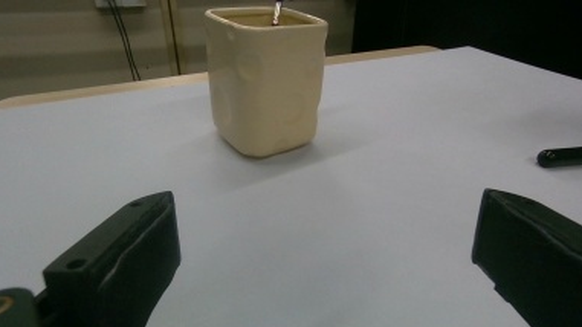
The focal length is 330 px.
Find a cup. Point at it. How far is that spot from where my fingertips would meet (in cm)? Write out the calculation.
Where the fingertips would meet: at (322, 205), depth ~ 11.4 cm
Cup: at (265, 57), depth ~ 23.7 cm
Forward = object depth - fingertip depth = 23.7 - 11.4 = 12.3 cm
Right of the fingertips ~ -3.0 cm
Down from the fingertips ~ -9.8 cm
Total distance = sqrt(forward**2 + right**2 + down**2) = sqrt(12.3**2 + (-3.0)**2 + (-9.8)**2) = 16.0 cm
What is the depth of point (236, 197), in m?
0.251
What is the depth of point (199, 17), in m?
1.399
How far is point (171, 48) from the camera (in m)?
1.390
